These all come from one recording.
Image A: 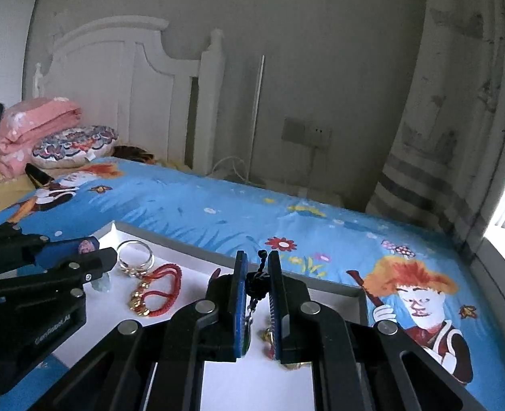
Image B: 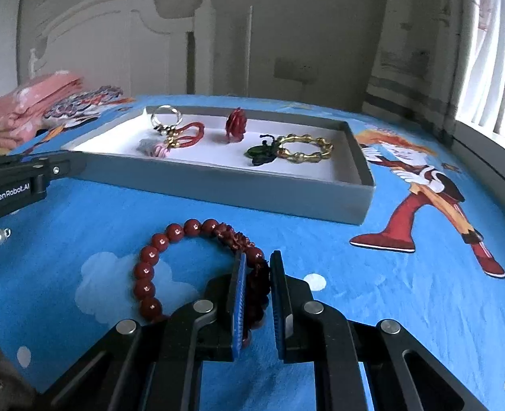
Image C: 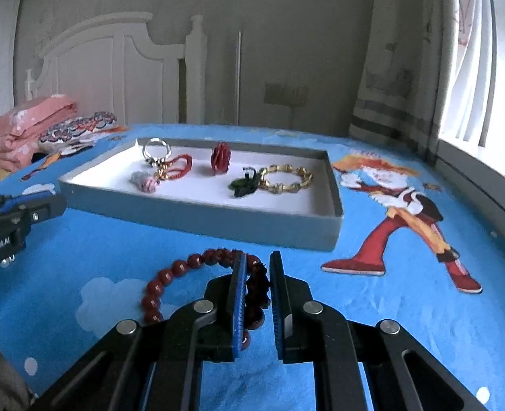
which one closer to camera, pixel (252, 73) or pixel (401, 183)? Pixel (401, 183) is nearer the lens.
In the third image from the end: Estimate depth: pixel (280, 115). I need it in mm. Roughly 858mm.
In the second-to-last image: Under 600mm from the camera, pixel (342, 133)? Yes.
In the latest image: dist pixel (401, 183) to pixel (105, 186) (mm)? approx 411mm
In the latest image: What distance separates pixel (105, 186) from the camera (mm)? Depth: 275mm.
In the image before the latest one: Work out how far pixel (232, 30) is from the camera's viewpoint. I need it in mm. 829mm from the camera.
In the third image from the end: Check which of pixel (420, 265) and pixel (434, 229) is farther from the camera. Pixel (434, 229) is deeper.
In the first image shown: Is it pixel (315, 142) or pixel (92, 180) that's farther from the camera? Pixel (315, 142) is further away.
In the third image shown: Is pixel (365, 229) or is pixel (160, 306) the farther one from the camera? It would be pixel (365, 229).
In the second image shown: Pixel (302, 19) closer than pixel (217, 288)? No.
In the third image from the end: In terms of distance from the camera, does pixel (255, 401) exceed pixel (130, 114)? No.
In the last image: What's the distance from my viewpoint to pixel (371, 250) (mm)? The camera is 190mm from pixel (371, 250).
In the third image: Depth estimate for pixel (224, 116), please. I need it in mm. Close to 1026mm.
